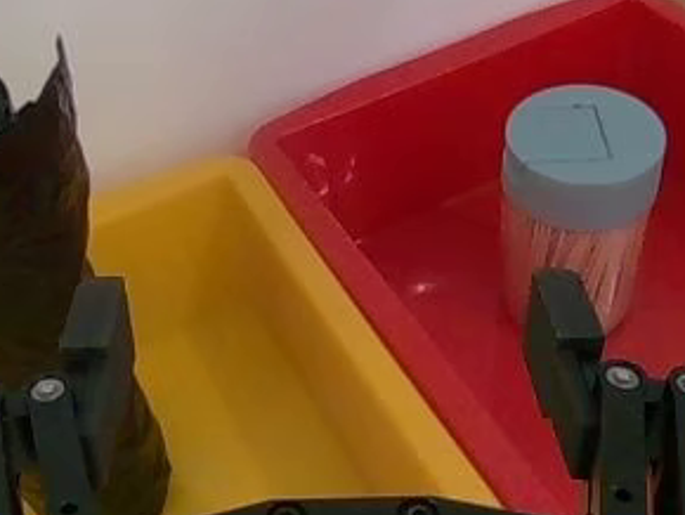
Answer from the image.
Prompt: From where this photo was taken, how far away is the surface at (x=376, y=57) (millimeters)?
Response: 357

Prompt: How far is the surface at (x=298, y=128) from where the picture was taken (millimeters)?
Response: 340

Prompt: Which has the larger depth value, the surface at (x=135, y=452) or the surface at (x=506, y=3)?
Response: surface at (x=506, y=3)

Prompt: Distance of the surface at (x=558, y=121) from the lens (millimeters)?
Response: 308

